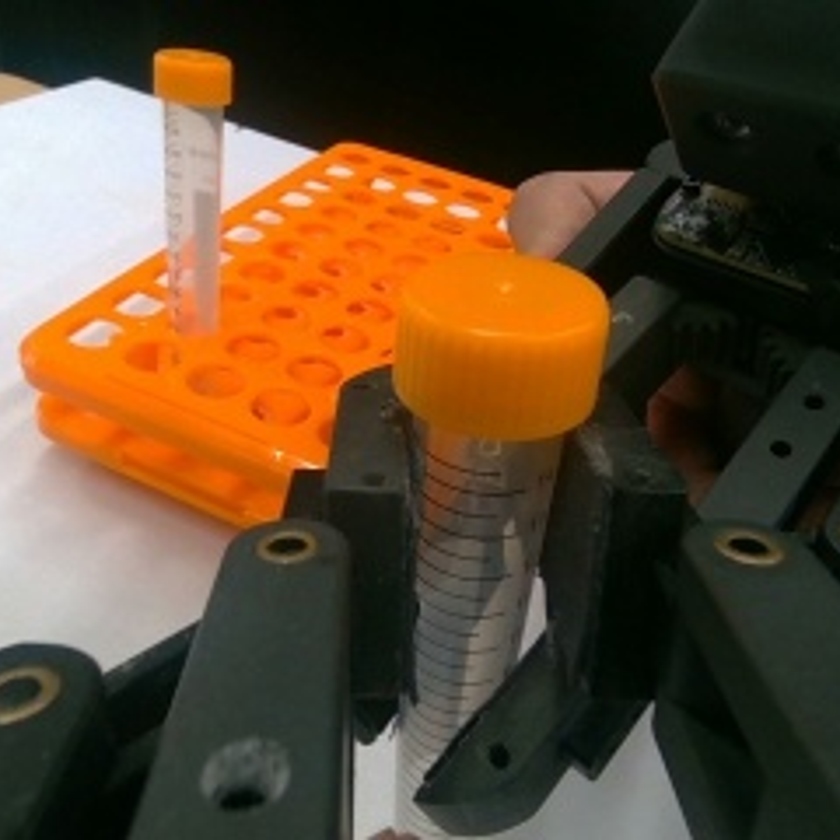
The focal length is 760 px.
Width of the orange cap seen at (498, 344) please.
0.022 metres

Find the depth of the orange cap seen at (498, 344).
0.077 metres

